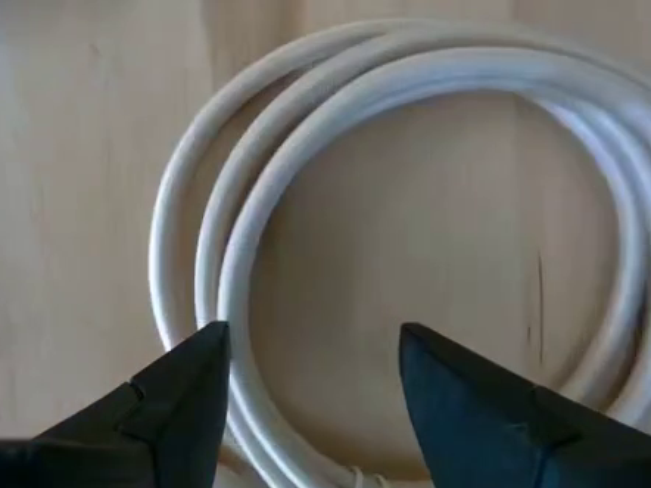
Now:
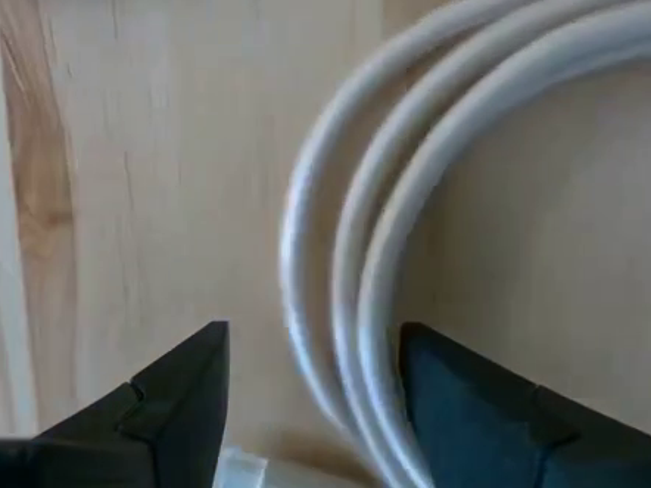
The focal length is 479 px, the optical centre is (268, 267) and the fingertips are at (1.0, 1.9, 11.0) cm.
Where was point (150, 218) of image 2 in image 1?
[4, 248]
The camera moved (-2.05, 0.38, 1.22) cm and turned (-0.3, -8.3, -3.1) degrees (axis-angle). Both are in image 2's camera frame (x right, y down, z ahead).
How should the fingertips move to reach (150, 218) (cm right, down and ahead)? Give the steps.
Match in image 1: (4, 248)
Lens distortion: small
With the camera's turn undone = (4, 248) rotated by (0.3, 8.3, 3.1) degrees = (90, 235)
Disparity in x = 90 - 150 = -60 px
Pixels from centre = 90 - 268 = -178 px
Depth = (focal length * move right - pixels from centre * move ahead) / disparity = (479 * (-2.05) - (-178) * 1.22) / (-60) = (-981.95 - (-217.16)) / (-60) = -764.79 / (-60) = 12.7 cm
Right of the camera = (x - centre x) * depth / focal length = (150 - 268) * 12.7 / 479 = -3.1 cm
Down from the camera = (y - centre y) * depth / focal length = (218 - 267) * 12.7 / 479 = -1.3 cm
From the fingertips = (right, down, depth) - fingertips = (-3.1, -1.3, 12.7) - (1.0, 1.9, 11.0) = (-4.1, -3.2, 1.7) cm
Would closing now pinch that exact spot? no
